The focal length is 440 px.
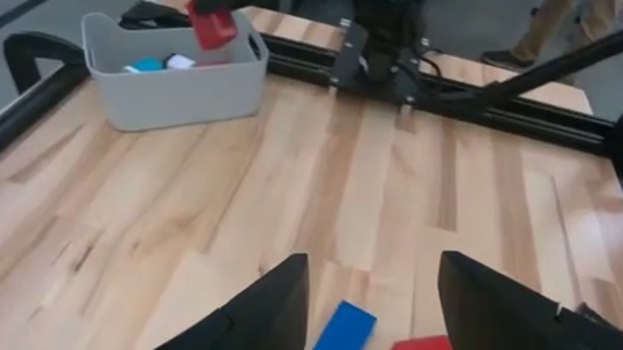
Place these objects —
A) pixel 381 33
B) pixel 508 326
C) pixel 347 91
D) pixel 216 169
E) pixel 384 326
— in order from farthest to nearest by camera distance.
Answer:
1. pixel 347 91
2. pixel 381 33
3. pixel 216 169
4. pixel 384 326
5. pixel 508 326

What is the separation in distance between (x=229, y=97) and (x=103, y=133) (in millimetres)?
148

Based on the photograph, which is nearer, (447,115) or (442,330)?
(442,330)

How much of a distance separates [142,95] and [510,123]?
0.484 m

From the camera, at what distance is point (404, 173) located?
1.739ft

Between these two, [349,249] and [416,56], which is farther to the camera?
[416,56]

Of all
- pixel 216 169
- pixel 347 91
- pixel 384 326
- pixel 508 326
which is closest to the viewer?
pixel 508 326

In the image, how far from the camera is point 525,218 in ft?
1.641

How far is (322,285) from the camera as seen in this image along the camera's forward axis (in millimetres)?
405

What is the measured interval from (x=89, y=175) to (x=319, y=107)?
292 mm

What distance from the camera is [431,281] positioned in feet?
1.381

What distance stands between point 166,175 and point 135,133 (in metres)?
0.081

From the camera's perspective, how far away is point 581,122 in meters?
0.628

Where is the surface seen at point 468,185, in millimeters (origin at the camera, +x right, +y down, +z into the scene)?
(193, 13, 527)

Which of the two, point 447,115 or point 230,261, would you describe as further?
point 447,115

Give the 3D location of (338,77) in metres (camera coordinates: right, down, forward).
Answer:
(0.039, -0.136, 0.619)

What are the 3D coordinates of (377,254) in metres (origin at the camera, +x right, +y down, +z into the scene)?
(0.068, 0.081, 0.439)

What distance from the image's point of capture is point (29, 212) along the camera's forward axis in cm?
42.7

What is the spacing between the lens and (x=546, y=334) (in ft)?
0.200

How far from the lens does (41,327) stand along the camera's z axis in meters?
0.349

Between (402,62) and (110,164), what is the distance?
38.8 cm

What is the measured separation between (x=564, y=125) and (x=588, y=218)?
17.3cm

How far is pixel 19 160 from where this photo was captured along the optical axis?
0.474 m
